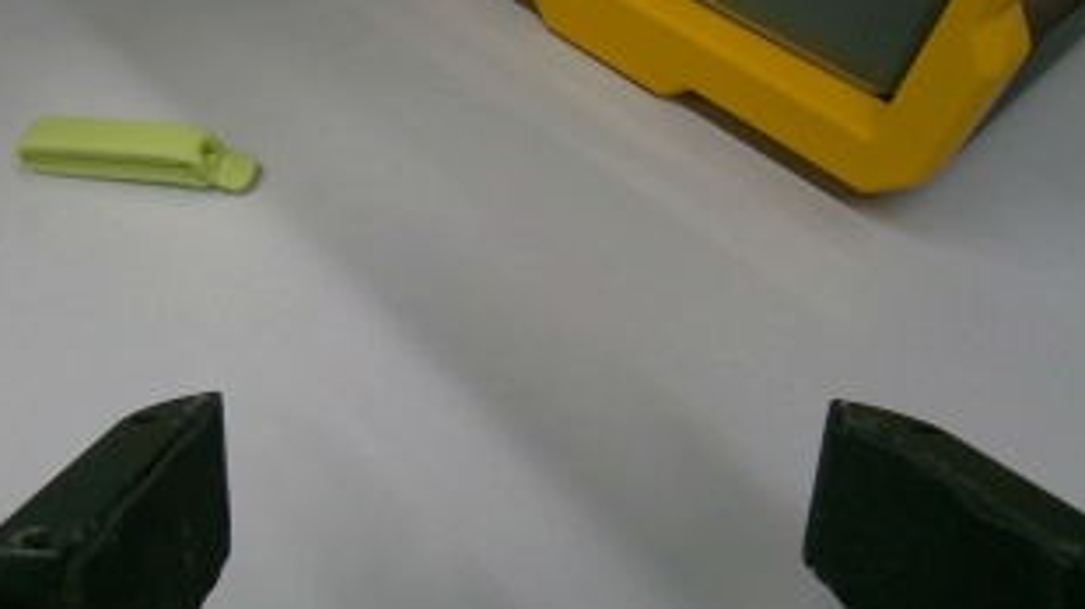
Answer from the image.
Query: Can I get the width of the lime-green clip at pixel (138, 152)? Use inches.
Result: 0.6 inches
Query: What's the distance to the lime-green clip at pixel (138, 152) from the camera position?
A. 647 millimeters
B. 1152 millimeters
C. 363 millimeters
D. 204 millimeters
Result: D
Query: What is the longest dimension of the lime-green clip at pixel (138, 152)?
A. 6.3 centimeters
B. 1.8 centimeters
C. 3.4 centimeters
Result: A
